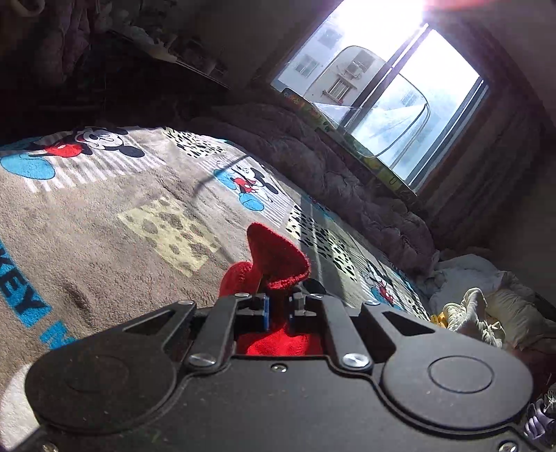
Estimate the distance between the camera and the spot at pixel (180, 269). I need it in meters. Leave out the unit. -> 0.32
Give the depth of the spot at pixel (383, 14) relative to the camera. I need it in meters. Leave out the unit. -> 1.34
how far between the spot at pixel (292, 106) and the spot at pixel (458, 54)
I need it in meters. Leave out the unit. -> 1.49
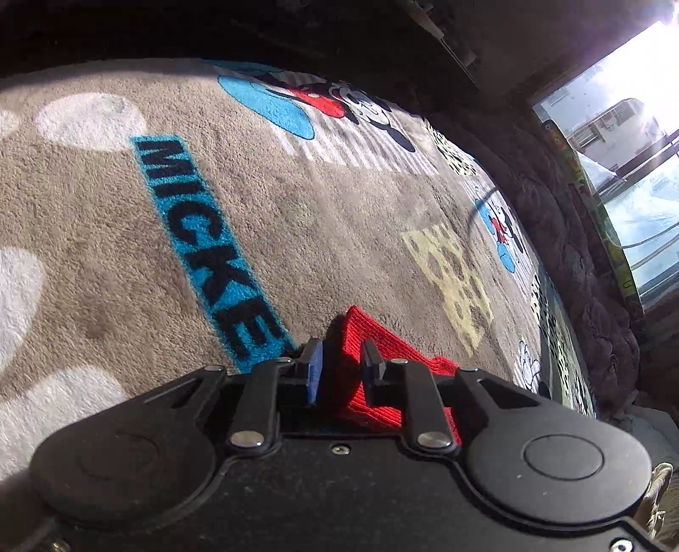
Estimate the distance between the camera and the spot at pixel (122, 378). I need it in meters. Leave out the unit. -> 0.09
Give the depth of the spot at pixel (590, 241) relative to the camera. I need it in meters. Leave out the unit. -> 1.25
how far between the spot at pixel (478, 102) and the spot at pixel (368, 419)
I need it in meters. Leave out the unit. -> 1.73
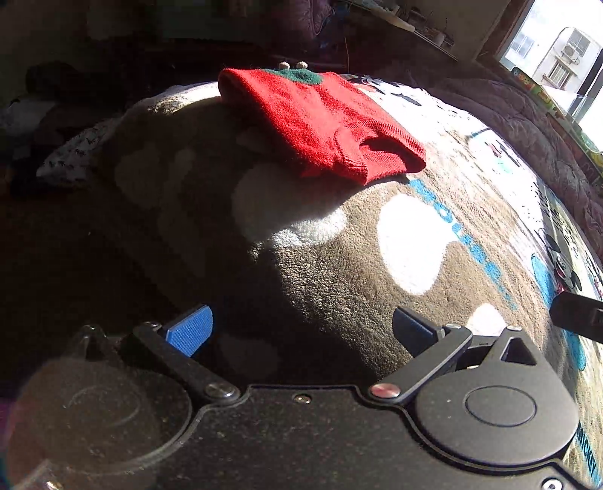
Estimate the distance between the camera and the spot at pixel (249, 107). I need it in meters. Leave out the unit. -> 0.25
Give the depth of the spot at pixel (241, 324) relative to the camera. I need it in meters. Leave out the unit. -> 0.21
how far between the spot at pixel (436, 285) and the spot at pixel (241, 324)
I need it in meters. Leave out the unit. -> 0.16
